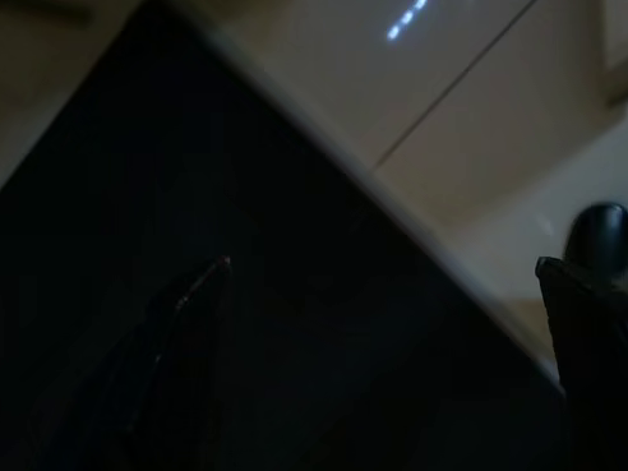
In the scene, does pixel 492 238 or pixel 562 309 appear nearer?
pixel 562 309

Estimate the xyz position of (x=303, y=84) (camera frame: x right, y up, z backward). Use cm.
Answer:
(-1.3, 18.8, -63.4)

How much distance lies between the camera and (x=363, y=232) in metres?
0.631

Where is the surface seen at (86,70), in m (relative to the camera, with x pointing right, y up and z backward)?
(-0.323, 0.234, -0.733)

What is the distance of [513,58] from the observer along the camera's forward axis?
57.8 centimetres

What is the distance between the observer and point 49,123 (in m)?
0.758

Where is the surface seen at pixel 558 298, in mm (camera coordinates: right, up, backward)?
(50, -13, -101)

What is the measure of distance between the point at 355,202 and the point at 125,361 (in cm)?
56.3

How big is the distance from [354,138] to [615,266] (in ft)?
1.109

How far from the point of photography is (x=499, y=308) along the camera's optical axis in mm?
600

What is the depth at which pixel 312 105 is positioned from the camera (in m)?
0.634

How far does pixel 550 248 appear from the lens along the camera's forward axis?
0.582 meters

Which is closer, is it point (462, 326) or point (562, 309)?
point (562, 309)

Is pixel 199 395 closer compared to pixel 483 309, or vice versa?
pixel 199 395

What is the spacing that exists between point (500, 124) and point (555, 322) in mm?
533

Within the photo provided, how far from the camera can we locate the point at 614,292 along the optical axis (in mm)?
86

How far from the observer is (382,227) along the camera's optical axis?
62.6cm

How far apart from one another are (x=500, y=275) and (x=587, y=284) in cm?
53.6

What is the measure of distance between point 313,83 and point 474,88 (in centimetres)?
19.6

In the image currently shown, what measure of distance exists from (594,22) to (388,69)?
9.42 inches

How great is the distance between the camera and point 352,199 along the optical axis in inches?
24.87
